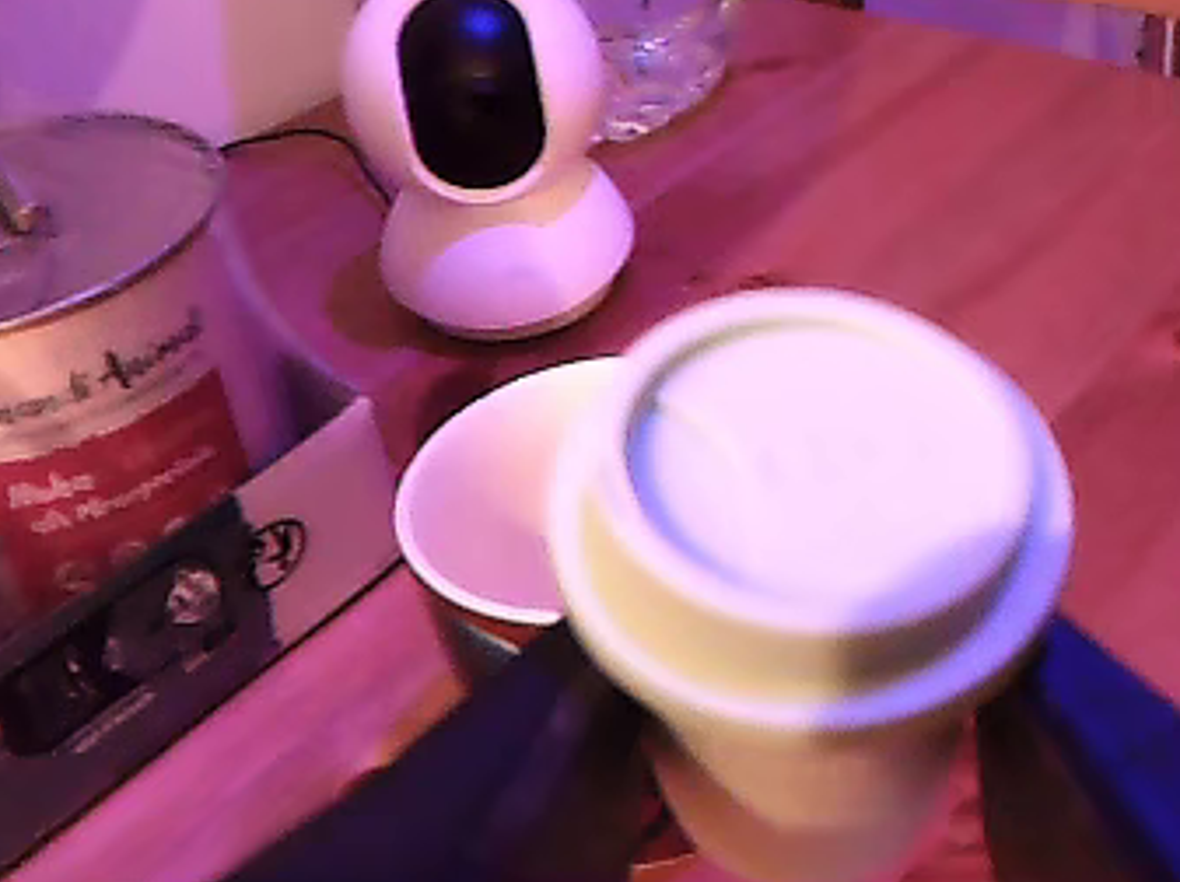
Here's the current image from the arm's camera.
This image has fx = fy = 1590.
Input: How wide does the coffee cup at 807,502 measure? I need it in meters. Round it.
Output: 0.03 m
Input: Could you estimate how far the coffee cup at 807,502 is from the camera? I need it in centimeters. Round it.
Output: 11 cm
